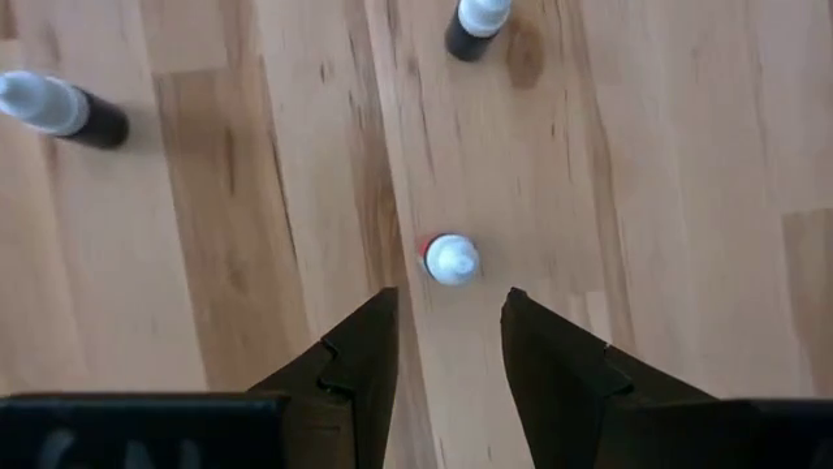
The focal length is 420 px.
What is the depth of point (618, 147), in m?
0.190
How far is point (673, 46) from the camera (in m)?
0.192
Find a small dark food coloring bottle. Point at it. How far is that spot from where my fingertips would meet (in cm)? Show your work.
Where the fingertips would meet: pixel (459, 312), depth: about 11.0 cm
Small dark food coloring bottle: pixel (61, 111), depth: about 13.2 cm
Forward = object depth - fingertip depth = 13.2 - 11.0 = 2.2 cm
Right of the fingertips: about -12.4 cm
Down from the fingertips: about -5.9 cm
Straight-line distance = sqrt(forward^2 + right^2 + down^2) = sqrt(2.2^2 + (-12.4)^2 + (-5.9)^2) = 13.9 cm
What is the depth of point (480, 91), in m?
0.181
